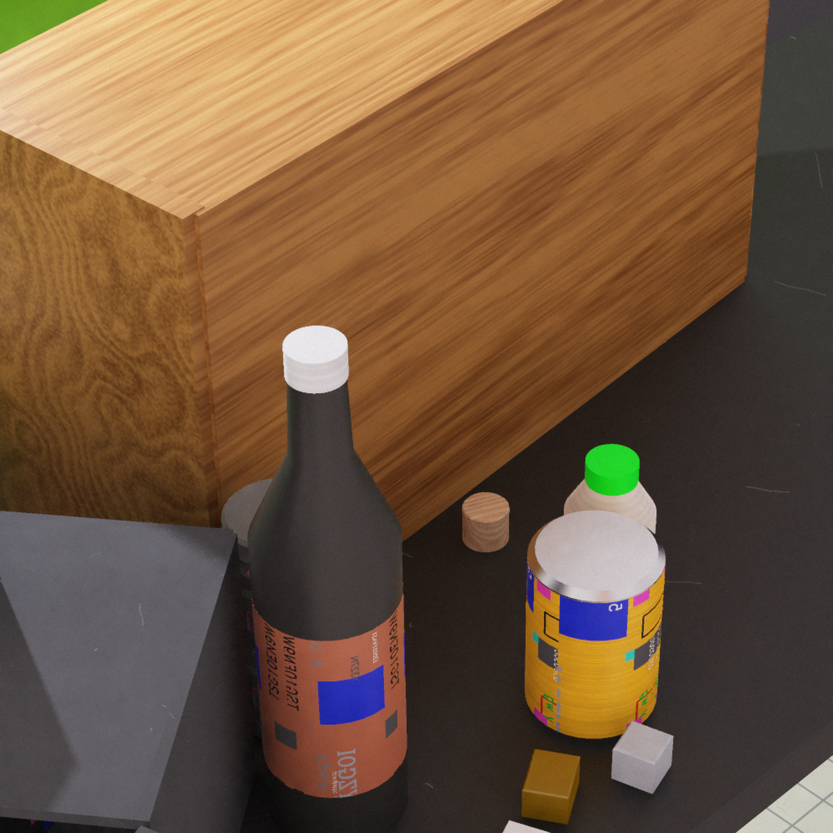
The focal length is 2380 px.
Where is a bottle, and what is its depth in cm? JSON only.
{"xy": [328, 614], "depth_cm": 114.9}
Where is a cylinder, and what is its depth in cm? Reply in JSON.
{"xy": [486, 522], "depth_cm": 142.4}
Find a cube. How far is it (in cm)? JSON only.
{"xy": [641, 757], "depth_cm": 126.8}
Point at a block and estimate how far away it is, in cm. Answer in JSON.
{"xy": [551, 786], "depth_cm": 125.6}
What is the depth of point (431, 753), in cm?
130.6
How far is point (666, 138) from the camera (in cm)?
150.2
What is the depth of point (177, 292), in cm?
120.5
